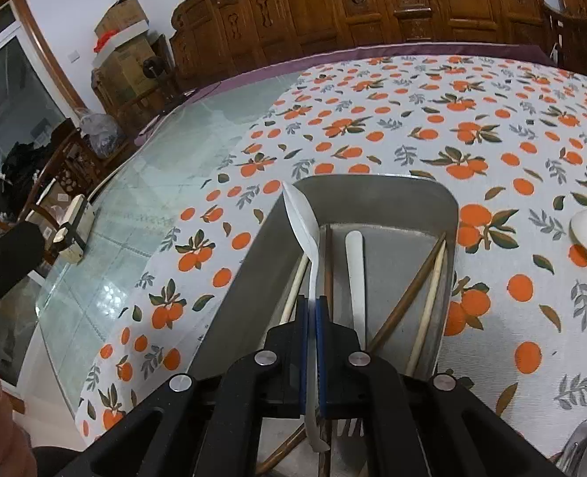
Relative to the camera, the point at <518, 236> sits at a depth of 15.3cm.
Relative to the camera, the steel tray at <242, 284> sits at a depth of 16.8cm.
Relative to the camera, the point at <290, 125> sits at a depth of 38.2cm.
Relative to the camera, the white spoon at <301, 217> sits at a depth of 15.1cm.
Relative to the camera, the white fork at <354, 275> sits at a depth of 18.4cm.
